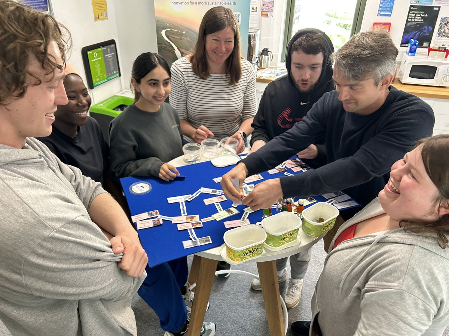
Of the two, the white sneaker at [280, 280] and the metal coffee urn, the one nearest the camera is the white sneaker.
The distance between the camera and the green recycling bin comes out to 3.0 metres.
